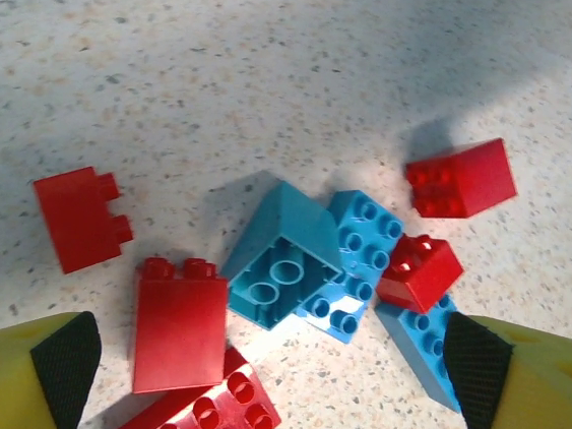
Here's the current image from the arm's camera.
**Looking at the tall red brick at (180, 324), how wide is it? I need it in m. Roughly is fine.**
about 0.03 metres

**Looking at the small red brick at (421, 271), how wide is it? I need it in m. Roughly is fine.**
about 0.03 metres

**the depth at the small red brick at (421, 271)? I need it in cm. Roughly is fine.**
about 18 centimetres

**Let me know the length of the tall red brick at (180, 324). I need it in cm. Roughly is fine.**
about 5 centimetres

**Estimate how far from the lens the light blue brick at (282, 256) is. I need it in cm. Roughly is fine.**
about 16 centimetres

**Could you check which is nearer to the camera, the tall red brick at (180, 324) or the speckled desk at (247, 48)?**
the tall red brick

